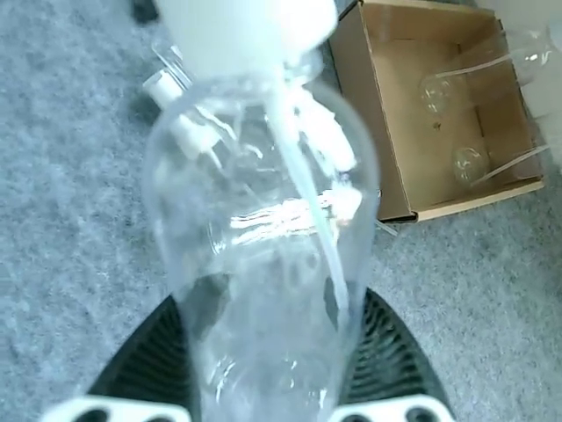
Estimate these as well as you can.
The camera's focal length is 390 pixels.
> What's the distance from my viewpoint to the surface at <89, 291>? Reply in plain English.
Along the camera's viewing axis, the surface at <89, 291> is 19.8 centimetres out.
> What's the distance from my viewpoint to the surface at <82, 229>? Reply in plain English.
Along the camera's viewing axis, the surface at <82, 229> is 20.2 centimetres out.
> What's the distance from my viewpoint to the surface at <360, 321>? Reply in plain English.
Along the camera's viewing axis, the surface at <360, 321> is 10.3 centimetres out.
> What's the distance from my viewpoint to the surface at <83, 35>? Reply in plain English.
Along the camera's viewing axis, the surface at <83, 35> is 21.8 centimetres out.
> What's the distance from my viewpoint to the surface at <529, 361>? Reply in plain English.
Along the camera's viewing axis, the surface at <529, 361> is 35.3 centimetres out.
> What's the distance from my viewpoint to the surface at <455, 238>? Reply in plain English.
Along the camera's viewing axis, the surface at <455, 238> is 33.4 centimetres out.
